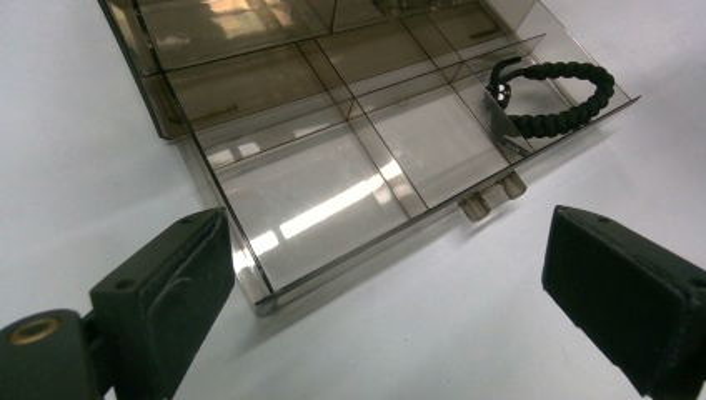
I'm trying to figure out if the point at (270, 57) or the point at (372, 215) is closer to the camera. Which?
point at (372, 215)
Nearer to camera: the point at (188, 199), or the point at (630, 22)?
point at (188, 199)
What is the true 3D distance from the point at (522, 184) to the point at (653, 79)? Answer in cm.
18.7
Compute the depth of the point at (312, 172) in camera coordinates. Answer in cm.
17.0
The point at (653, 79) is how far from the camera? Answer in cm.
26.4
